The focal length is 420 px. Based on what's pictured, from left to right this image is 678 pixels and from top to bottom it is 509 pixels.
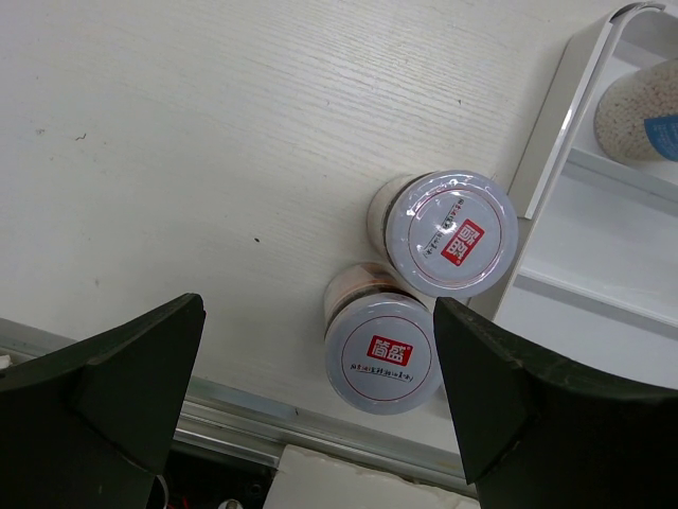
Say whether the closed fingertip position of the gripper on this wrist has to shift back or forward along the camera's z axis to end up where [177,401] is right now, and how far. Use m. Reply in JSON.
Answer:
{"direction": "back", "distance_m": 0.022}

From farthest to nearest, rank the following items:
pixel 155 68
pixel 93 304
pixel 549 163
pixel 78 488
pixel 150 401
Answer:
pixel 93 304 > pixel 155 68 > pixel 549 163 > pixel 150 401 > pixel 78 488

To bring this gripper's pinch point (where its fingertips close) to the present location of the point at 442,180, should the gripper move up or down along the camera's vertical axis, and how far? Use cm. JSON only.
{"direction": "up", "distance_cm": 5.2}

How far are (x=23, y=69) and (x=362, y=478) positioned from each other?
36.6 cm

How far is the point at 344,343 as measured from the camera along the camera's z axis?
20.1 centimetres

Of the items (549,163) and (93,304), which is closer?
(549,163)

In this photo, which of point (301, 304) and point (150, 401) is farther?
point (301, 304)

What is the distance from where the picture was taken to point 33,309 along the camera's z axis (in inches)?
11.42

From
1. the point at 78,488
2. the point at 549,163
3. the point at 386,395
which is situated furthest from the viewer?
the point at 549,163

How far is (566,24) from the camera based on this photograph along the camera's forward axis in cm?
26.8

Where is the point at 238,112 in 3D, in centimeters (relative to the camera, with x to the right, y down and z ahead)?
(-6.0, -9.5, 27.1)

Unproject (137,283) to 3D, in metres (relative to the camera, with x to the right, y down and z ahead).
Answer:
(-0.135, 0.018, 0.289)

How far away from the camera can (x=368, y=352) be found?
0.201 metres

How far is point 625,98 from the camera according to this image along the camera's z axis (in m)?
0.245

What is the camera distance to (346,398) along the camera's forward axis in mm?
206

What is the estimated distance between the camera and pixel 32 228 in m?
0.280

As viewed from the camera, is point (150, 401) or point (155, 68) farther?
point (155, 68)

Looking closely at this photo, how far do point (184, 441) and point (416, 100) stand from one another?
29.4 cm

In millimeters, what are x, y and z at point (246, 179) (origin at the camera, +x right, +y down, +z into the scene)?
(-57, -53, 279)

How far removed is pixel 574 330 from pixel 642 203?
9.9cm

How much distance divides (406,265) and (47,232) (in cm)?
24.5

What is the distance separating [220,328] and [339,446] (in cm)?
12.9

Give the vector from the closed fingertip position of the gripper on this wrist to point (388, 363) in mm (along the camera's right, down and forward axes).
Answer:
(33, 34, 53)

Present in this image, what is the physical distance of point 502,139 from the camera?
279 mm

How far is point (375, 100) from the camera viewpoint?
0.272 metres

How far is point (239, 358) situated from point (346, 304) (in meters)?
0.124

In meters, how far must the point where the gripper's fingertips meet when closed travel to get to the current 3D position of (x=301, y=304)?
0.147
